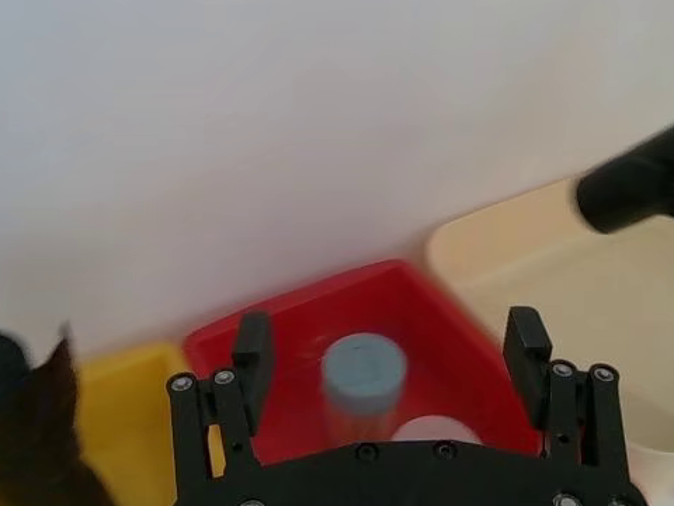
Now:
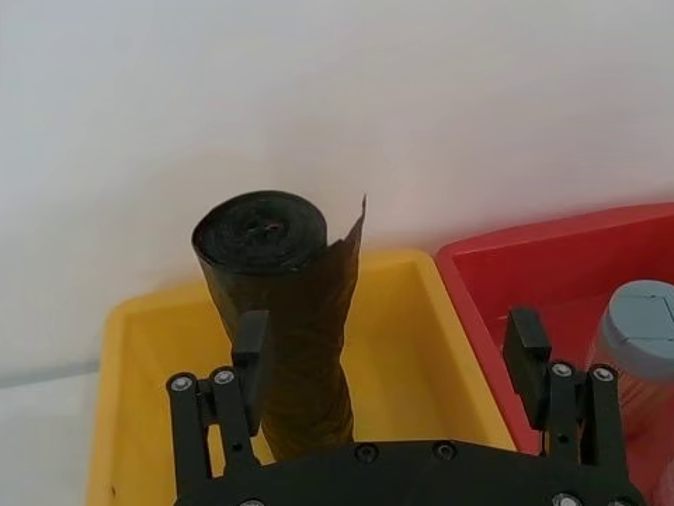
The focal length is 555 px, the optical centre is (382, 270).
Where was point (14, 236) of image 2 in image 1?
out of view
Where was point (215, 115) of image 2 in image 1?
out of view
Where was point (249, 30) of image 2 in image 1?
out of view
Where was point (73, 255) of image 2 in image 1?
out of view
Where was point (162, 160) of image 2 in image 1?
out of view
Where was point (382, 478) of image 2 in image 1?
on the gripper
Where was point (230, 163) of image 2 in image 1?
out of view
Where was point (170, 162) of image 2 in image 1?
out of view
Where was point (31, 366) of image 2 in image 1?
out of view
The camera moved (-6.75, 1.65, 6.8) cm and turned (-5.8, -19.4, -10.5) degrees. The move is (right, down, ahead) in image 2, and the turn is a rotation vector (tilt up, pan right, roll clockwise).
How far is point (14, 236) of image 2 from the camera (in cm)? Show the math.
Match in image 1: out of view, so can't triangulate
Depth ≈ 31.6 cm
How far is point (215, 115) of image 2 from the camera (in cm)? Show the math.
Match in image 1: out of view, so can't triangulate
Depth ≈ 29.5 cm
